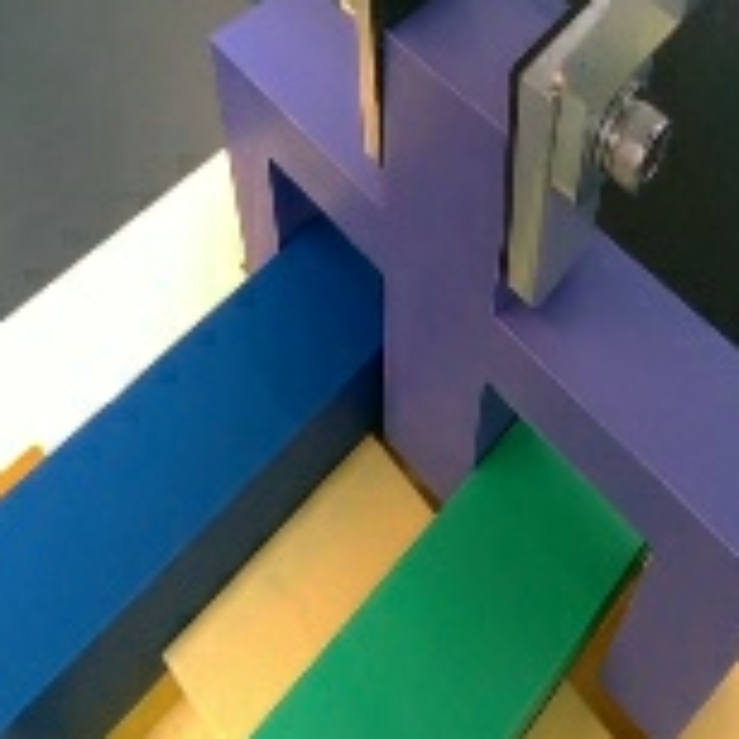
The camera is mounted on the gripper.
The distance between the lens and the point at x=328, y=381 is 0.192 meters.
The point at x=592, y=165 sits 0.113 meters from the camera.
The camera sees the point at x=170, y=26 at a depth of 0.374 meters.
